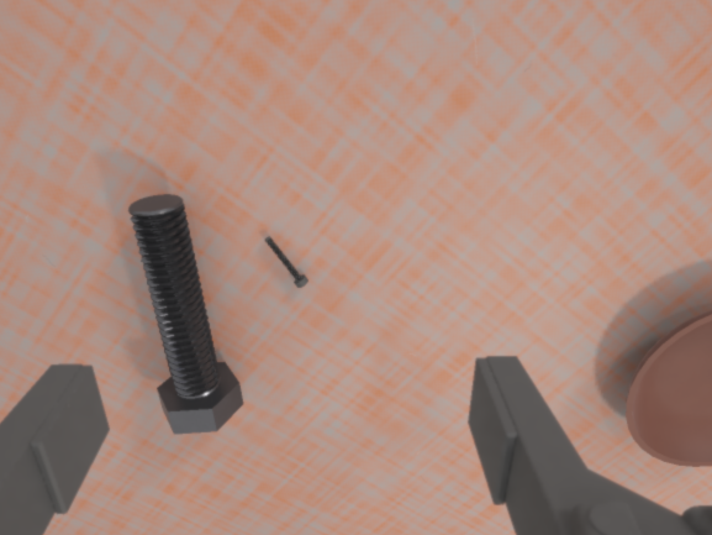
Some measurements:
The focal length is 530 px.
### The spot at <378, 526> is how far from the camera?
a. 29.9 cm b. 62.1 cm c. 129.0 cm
a. 29.9 cm

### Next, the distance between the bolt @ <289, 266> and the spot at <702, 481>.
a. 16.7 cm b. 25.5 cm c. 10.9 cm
b. 25.5 cm

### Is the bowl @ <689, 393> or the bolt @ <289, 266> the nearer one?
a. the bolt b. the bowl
a. the bolt

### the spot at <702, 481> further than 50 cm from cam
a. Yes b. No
b. No

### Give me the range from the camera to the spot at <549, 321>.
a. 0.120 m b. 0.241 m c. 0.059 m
b. 0.241 m

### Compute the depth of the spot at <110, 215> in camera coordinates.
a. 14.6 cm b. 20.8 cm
b. 20.8 cm

